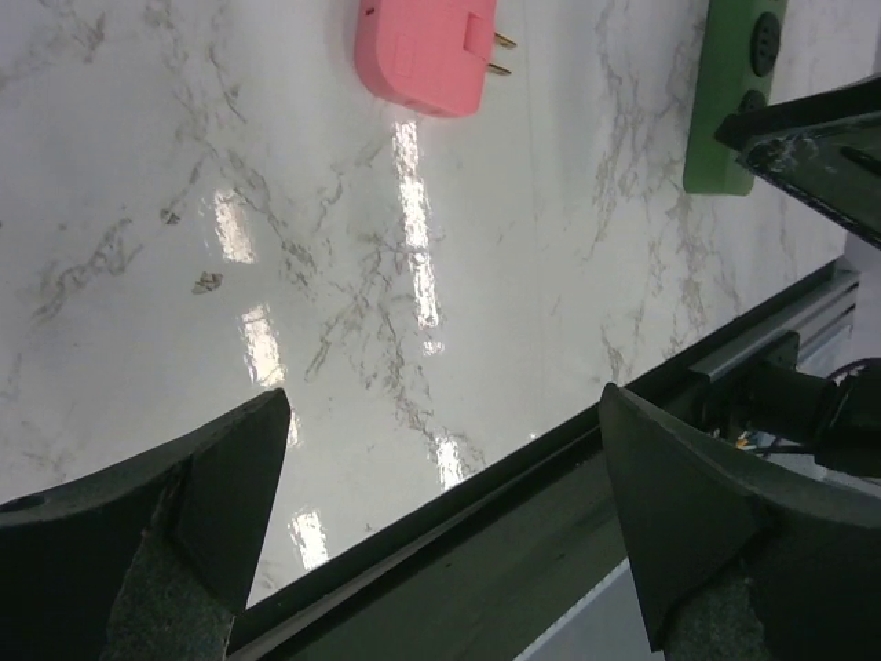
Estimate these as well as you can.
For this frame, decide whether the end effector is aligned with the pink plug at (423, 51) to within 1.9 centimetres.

no

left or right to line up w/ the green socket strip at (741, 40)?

right

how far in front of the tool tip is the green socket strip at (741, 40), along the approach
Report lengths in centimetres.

approx. 26.9 centimetres

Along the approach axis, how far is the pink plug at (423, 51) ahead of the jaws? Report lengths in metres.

approx. 0.132 metres

